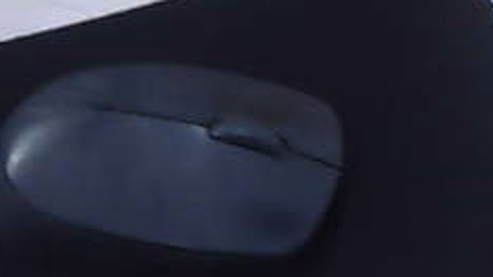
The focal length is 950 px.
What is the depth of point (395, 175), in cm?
26.4
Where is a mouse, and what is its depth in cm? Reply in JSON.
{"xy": [152, 164], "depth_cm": 23.6}
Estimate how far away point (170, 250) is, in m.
0.236
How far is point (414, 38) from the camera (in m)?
0.305
